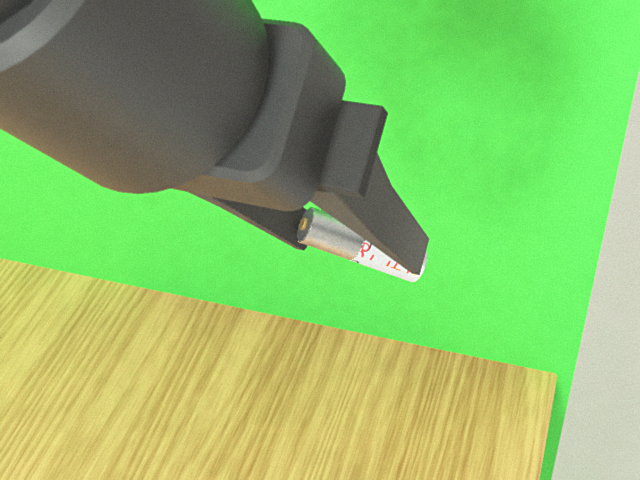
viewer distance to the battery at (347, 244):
0.388 metres
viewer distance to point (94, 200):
0.705 metres
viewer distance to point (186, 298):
0.739 metres
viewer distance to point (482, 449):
0.634 metres
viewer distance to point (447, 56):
0.553 metres
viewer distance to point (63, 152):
0.221 metres
